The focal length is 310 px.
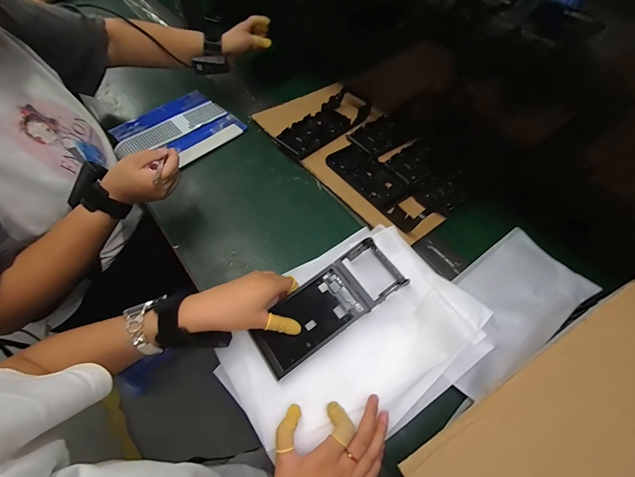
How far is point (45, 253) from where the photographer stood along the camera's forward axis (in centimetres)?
41.2

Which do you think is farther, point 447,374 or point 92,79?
point 92,79

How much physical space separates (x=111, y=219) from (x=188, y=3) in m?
0.65

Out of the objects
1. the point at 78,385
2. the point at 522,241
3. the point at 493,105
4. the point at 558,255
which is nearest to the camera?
the point at 78,385

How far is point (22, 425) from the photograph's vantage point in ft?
0.66

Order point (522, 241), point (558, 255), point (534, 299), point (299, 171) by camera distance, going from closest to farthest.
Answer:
1. point (534, 299)
2. point (522, 241)
3. point (299, 171)
4. point (558, 255)

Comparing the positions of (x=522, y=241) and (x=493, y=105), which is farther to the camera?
(x=493, y=105)

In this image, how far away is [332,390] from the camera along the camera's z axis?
367mm

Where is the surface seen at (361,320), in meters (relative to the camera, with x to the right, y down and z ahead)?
(0.057, 0.106, 0.402)

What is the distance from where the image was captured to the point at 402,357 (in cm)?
37.2

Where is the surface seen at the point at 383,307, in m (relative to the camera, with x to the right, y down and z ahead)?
(0.087, 0.091, 0.408)

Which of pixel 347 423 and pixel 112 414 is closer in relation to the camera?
pixel 347 423

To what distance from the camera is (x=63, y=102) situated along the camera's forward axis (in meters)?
0.51

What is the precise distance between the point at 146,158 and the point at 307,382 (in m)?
0.38

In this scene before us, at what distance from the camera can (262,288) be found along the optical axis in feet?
1.18

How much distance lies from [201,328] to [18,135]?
40.4 centimetres

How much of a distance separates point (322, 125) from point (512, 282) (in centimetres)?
44.5

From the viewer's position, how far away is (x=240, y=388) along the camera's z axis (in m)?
0.37

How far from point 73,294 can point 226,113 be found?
1.526 ft

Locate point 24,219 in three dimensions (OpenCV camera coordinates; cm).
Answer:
(-38.9, -2.5, 41.0)

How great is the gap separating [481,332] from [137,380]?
1099mm

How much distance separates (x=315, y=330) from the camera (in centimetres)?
38.2

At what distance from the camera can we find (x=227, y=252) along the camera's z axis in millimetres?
484
